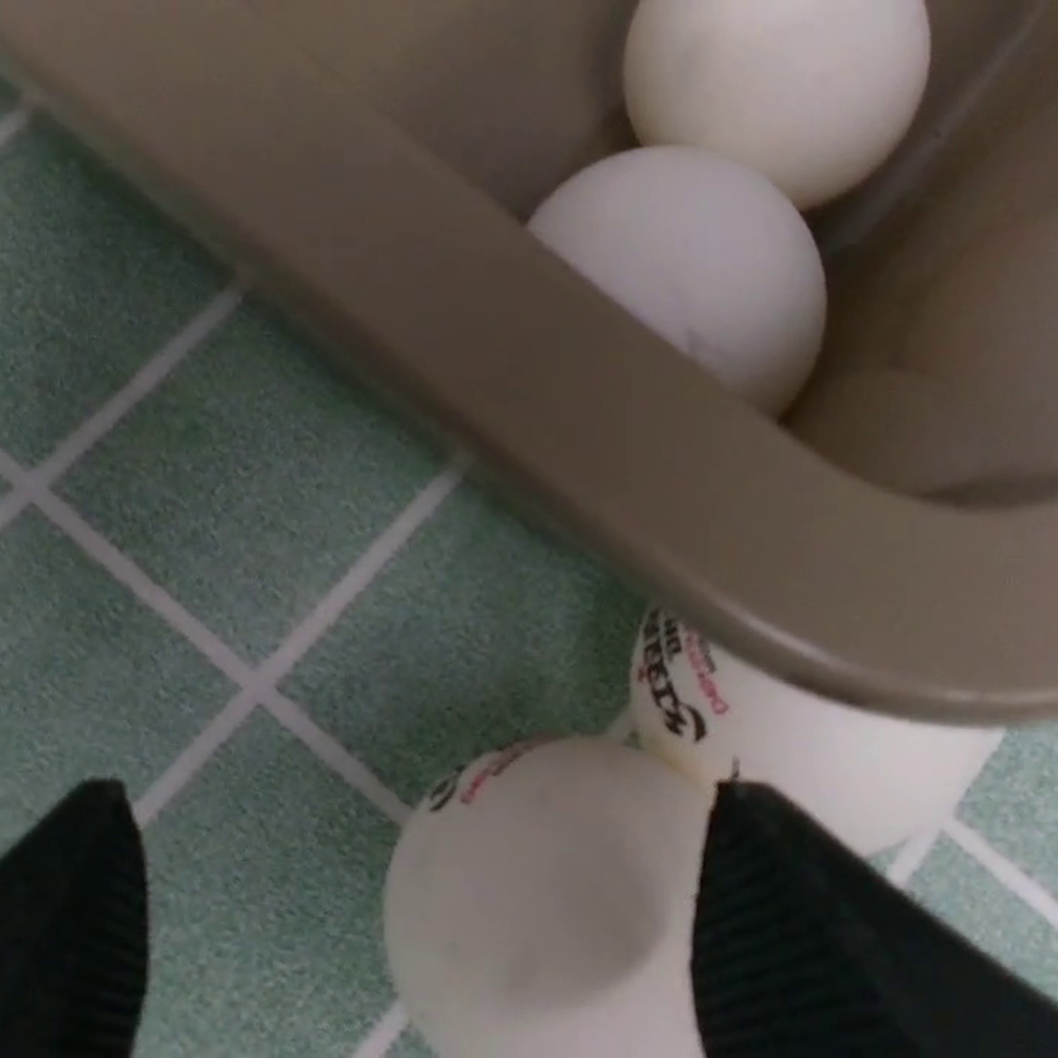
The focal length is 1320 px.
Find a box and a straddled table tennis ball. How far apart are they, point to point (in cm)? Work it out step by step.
Box: at (348, 134), depth ≈ 9.5 cm
Straddled table tennis ball: at (779, 83), depth ≈ 16.8 cm
Offset in the image plane ≈ 5.9 cm
Depth offset = 16.8 - 9.5 = 7.3 cm
Total distance = sqrt(offset in the image plane^2 + depth offset^2) = sqrt(5.9^2 + 7.3^2) = 9.4 cm
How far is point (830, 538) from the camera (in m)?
0.091
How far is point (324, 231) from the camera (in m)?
0.093
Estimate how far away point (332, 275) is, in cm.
9.3
